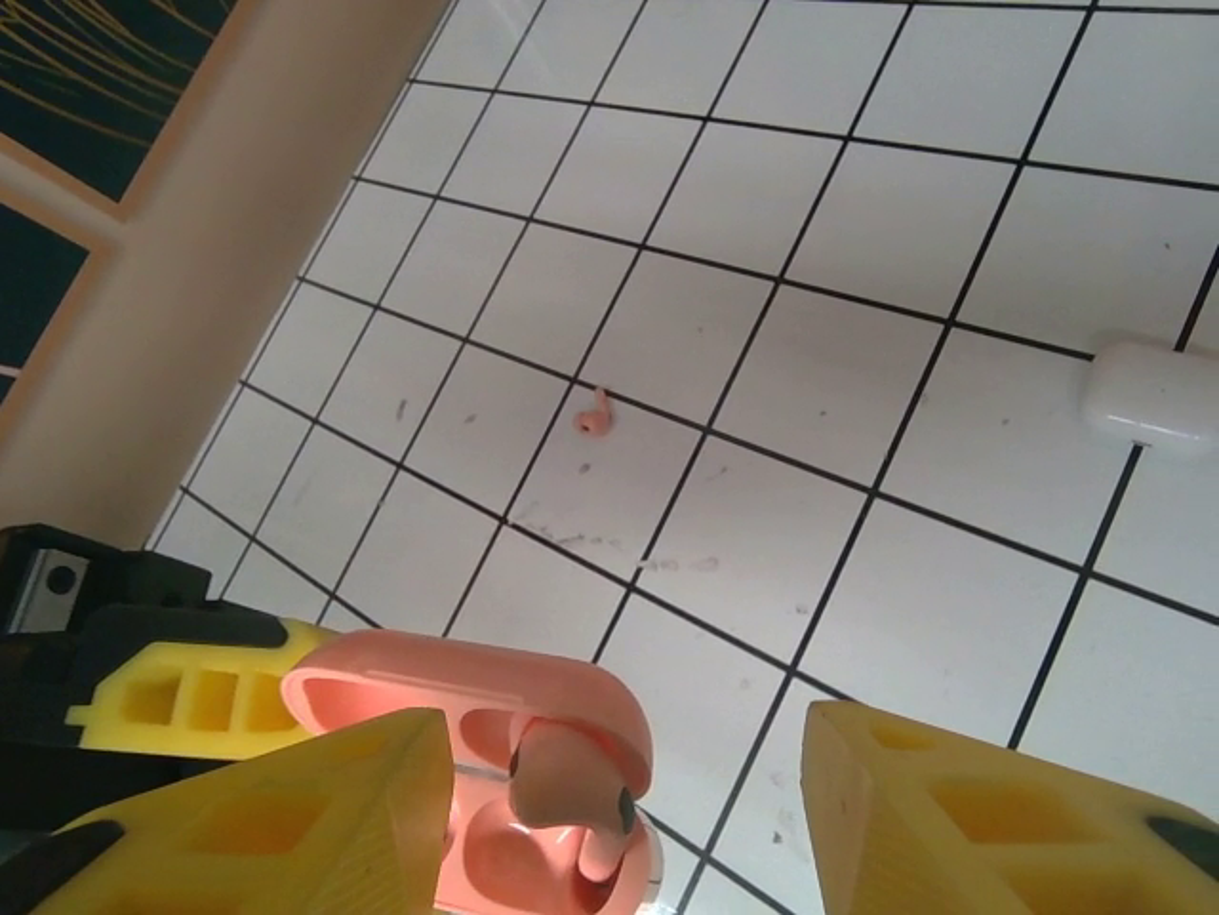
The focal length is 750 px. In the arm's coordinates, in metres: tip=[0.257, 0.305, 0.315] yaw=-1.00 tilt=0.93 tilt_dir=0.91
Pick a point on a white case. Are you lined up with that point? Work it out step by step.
White case: at (1151, 391)
Going straight down, the gripper lands at: (889, 762)
Offset right in the picture ≈ 0.138 m
Offset up in the picture ≈ 0.150 m
Picture right, in the arm's axes = (cos(yaw), sin(yaw)) = (cos(-1.00), sin(-1.00)) = (0.540, -0.841)
Picture up, in the arm's axes = (-sin(yaw), cos(yaw)) = (0.841, 0.540)
Move = offset right * picture right + offset up * picture up = 0.138 * (0.540, -0.841) + 0.150 * (0.841, 0.540) = (0.201, -0.035) m
Goal = tip + move = (0.257, 0.305) + (0.201, -0.035) = (0.458, 0.270) m
Length of the move = sqrt(0.201^2 + (-0.035)^2) = 0.204 m
Lined up (within 0.02 m)? 0.204 >= 0.02, so no
